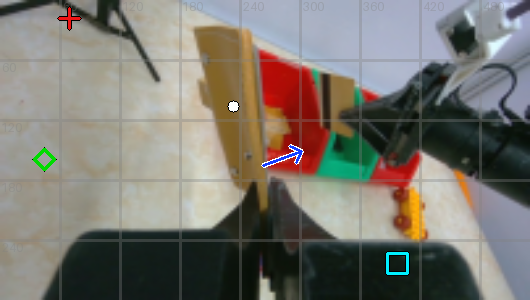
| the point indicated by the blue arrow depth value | 0.439 m |
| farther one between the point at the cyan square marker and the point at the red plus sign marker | the point at the red plus sign marker |
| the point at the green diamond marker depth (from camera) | 0.268 m |
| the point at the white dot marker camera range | 0.104 m |
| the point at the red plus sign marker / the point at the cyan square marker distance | 0.480 m |
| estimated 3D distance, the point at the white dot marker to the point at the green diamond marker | 0.270 m |
